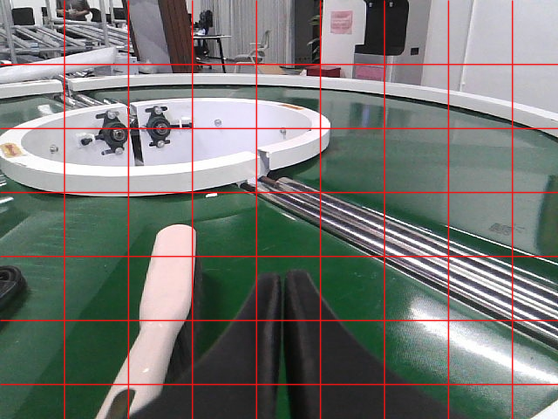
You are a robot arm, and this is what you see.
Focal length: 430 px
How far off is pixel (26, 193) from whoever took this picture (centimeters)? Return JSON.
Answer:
{"value_cm": 64.0}
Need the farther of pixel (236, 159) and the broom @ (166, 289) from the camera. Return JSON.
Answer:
{"value": "pixel (236, 159)"}
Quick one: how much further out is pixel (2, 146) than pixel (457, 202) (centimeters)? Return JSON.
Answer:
{"value_cm": 10.1}
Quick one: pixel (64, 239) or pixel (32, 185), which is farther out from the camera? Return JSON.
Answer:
{"value": "pixel (32, 185)"}
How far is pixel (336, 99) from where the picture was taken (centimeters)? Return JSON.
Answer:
{"value_cm": 139.2}
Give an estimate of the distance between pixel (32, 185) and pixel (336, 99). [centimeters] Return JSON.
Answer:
{"value_cm": 97.2}
